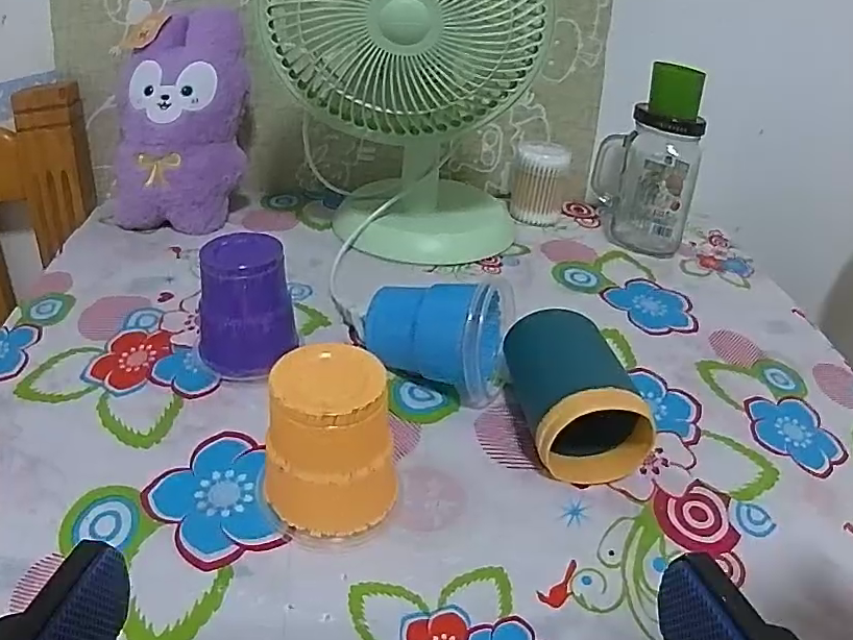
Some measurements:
<question>Could you tell me how long the orange cup is in the real world?
[A] 9.1 cm [B] 15.1 cm</question>
<answer>[A] 9.1 cm</answer>
<question>12 cm wide hole, the orange cup pass or not
[A] Yes [B] No</question>
<answer>[A] Yes</answer>
<question>What's the distance to the orange cup from the camera position?
[A] 28.4 cm [B] 14.3 cm</question>
<answer>[A] 28.4 cm</answer>
<question>From where this photo was taken, how far away is the purple plush toy?
[A] 110.3 cm [B] 55.5 cm [C] 78.2 cm</question>
<answer>[B] 55.5 cm</answer>
